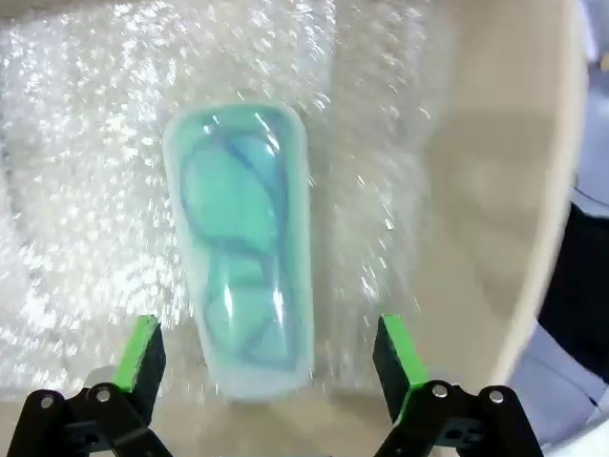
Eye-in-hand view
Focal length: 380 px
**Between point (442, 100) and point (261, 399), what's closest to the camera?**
Point (442, 100).

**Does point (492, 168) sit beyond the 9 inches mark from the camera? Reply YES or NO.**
NO.

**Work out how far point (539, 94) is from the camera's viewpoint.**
4.4 inches.

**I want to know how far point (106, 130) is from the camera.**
6.4 inches.

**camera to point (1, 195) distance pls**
6.3 inches.

